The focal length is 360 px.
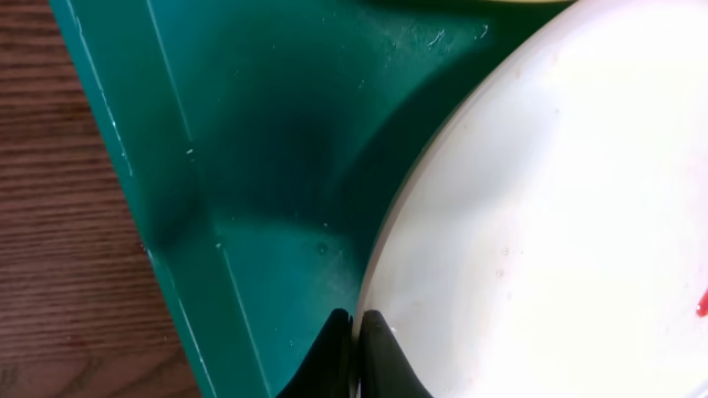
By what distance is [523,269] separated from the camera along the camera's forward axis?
120 mm

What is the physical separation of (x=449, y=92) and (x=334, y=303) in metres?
0.081

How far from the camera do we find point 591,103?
0.107m

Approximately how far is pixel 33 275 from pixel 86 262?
0.062 ft

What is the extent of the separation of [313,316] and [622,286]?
0.113 m

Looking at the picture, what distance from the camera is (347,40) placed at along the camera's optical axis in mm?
102

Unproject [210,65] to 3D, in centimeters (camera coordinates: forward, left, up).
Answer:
(10.1, 4.1, 3.8)

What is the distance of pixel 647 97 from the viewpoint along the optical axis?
0.110 meters

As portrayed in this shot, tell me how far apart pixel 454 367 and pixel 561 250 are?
0.054m

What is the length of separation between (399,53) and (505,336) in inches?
4.00

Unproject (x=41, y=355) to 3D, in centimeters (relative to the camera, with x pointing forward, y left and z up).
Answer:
(13.1, 11.6, -5.7)

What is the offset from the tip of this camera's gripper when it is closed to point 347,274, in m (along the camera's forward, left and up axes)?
(0.030, 0.002, 0.008)

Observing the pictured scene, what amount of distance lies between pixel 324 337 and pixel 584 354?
0.115m

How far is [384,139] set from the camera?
111mm

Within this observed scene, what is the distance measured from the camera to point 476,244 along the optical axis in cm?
11.3

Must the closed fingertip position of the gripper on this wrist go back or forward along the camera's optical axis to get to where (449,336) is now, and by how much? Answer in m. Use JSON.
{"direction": "forward", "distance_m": 0.025}

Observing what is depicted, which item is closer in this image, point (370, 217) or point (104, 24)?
point (104, 24)

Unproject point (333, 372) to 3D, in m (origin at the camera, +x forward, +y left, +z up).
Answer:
(0.062, 0.004, -0.030)

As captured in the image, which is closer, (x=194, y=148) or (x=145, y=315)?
(x=194, y=148)

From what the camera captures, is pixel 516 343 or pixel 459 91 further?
pixel 516 343

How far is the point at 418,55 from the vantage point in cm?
10.4

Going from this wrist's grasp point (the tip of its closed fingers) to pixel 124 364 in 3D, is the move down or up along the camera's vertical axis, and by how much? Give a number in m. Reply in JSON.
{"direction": "down", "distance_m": 0.029}

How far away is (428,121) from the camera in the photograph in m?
0.110

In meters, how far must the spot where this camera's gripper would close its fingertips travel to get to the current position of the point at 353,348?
0.013

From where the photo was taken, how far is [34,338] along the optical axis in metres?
0.129
